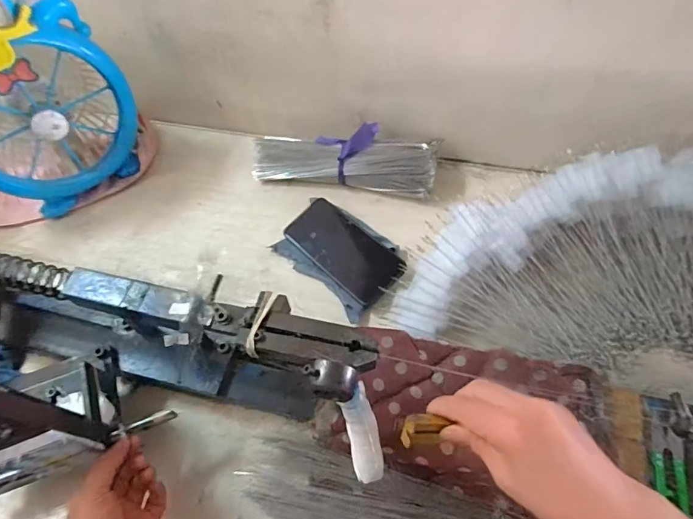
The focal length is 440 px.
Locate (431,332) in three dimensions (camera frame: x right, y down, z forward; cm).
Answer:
(9.4, 8.2, 49.3)

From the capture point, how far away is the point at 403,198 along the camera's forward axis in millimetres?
615

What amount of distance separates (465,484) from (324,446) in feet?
0.464

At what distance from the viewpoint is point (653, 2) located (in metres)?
0.462

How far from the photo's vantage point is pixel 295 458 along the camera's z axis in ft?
1.491

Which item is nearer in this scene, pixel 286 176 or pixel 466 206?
pixel 466 206

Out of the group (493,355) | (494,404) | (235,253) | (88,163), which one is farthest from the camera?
(88,163)

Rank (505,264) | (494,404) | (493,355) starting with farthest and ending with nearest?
1. (505,264)
2. (493,355)
3. (494,404)

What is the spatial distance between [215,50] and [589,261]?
0.557 metres

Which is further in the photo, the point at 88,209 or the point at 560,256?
the point at 88,209

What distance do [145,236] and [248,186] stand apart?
0.168 meters

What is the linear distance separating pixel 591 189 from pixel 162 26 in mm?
591

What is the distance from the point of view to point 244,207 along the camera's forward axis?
63.8 centimetres

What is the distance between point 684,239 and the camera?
20.79 inches

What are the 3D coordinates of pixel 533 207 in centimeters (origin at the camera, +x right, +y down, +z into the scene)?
(22.6, -6.4, 54.4)

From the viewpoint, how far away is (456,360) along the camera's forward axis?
45.1 cm

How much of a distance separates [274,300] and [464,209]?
266 mm

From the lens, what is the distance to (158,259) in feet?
1.973

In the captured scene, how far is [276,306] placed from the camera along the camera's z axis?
0.375 m

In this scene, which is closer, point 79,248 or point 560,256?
point 560,256

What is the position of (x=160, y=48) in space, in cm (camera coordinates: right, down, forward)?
(-26.5, -30.0, 60.5)

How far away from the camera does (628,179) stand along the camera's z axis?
53.7 cm

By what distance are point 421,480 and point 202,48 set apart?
60.3 centimetres
